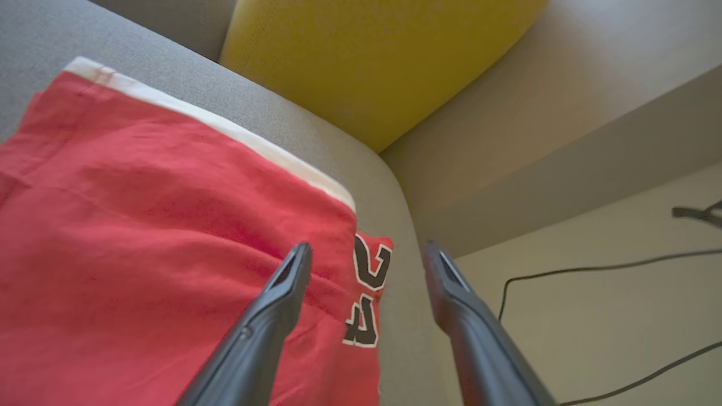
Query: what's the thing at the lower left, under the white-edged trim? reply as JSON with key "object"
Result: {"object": "garment"}
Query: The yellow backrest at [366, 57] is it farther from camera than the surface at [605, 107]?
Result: yes
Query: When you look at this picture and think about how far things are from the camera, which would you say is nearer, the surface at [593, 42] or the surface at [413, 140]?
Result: the surface at [593, 42]
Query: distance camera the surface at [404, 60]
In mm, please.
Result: approx. 385 mm
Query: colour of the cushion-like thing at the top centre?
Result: mustard yellow
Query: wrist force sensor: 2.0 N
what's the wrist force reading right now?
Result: 2.0 N
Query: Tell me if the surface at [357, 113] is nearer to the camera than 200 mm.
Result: no
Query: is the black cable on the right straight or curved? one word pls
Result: Curved
